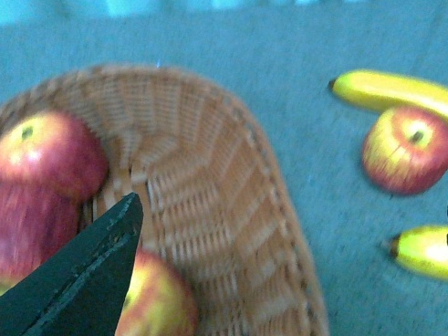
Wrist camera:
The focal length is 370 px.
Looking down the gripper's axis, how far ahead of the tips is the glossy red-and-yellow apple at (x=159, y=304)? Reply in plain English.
Close to 38 mm.
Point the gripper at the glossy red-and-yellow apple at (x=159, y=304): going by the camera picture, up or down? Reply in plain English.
In the picture, down.
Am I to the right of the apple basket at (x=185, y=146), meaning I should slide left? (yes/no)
Yes.
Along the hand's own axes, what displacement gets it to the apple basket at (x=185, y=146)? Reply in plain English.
Move 71 mm left, 113 mm down and 195 mm forward.
